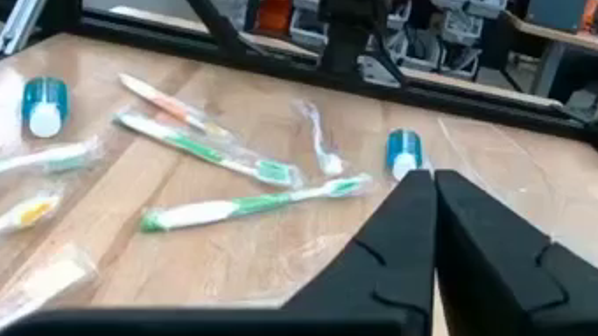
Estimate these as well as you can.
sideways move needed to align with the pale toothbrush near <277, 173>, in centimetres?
Left 9.9 centimetres
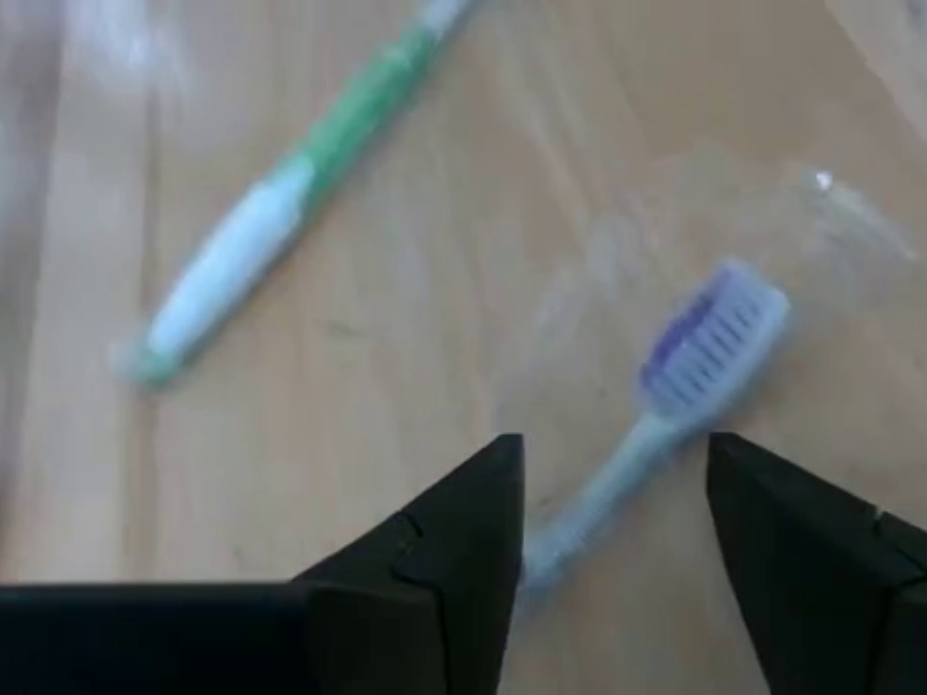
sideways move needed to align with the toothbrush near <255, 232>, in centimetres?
Left 8.7 centimetres
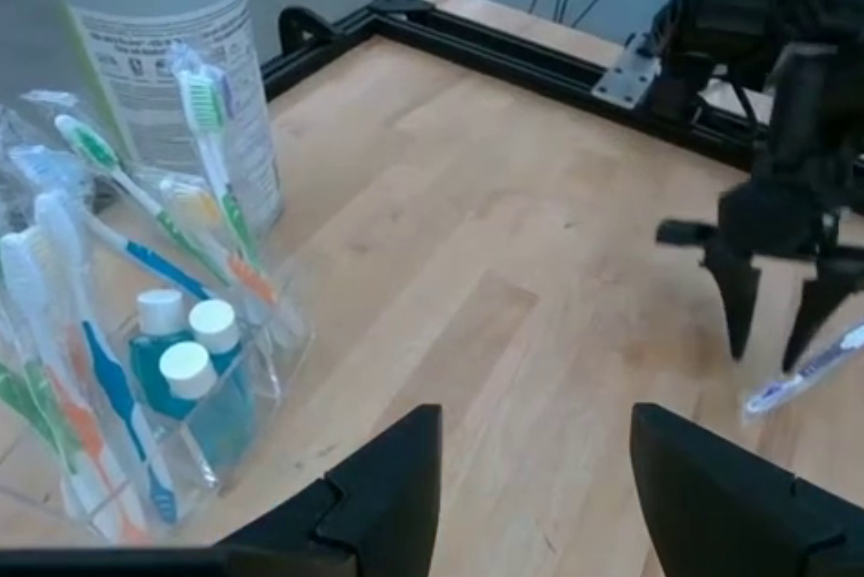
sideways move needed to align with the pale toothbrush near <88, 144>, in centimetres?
Left 20.1 centimetres
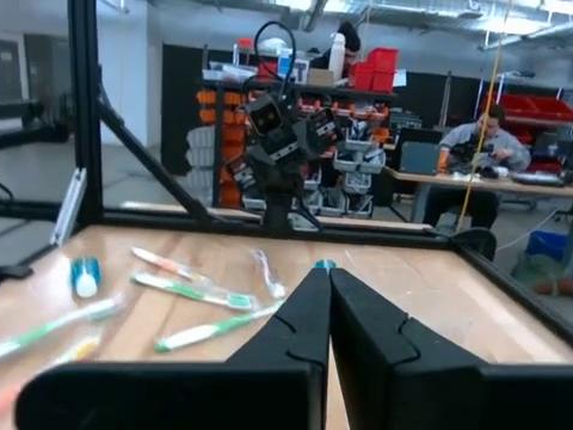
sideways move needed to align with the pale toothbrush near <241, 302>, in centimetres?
Left 7.4 centimetres
